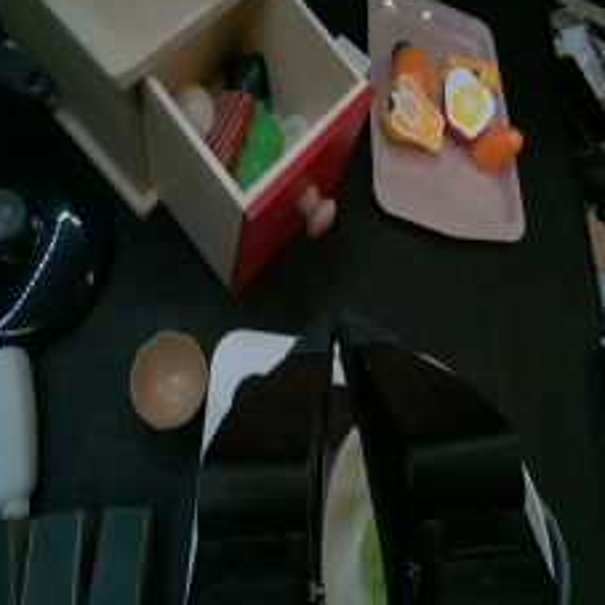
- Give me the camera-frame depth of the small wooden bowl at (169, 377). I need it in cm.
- 25.1 centimeters
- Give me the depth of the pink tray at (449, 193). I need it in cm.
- 38.6 centimeters
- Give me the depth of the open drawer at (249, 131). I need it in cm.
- 29.8 centimeters
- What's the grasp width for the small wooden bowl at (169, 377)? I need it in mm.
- 41 millimeters
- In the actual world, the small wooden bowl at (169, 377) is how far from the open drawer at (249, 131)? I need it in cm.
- 13.8 centimeters
